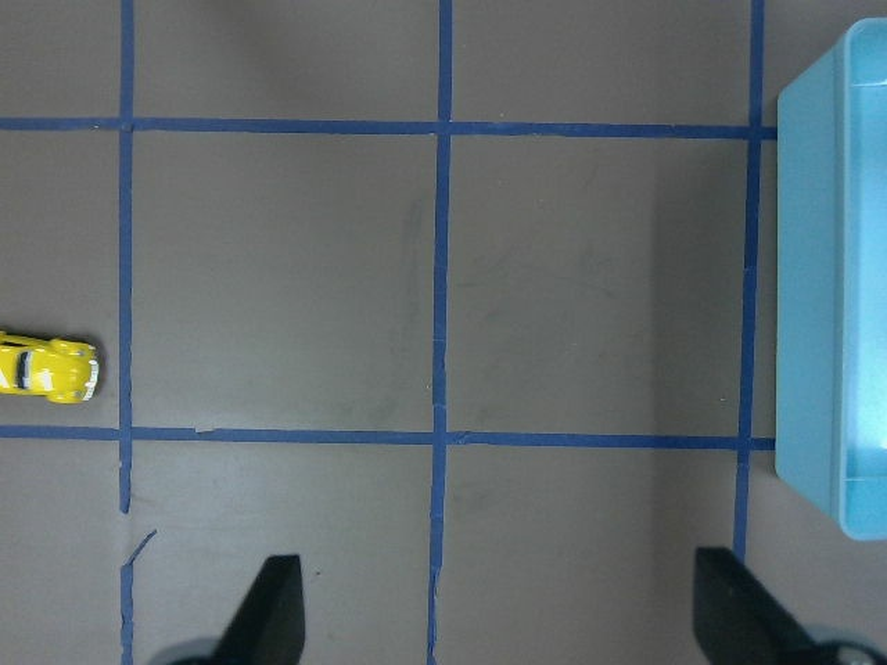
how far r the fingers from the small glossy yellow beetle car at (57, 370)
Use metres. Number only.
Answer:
0.447
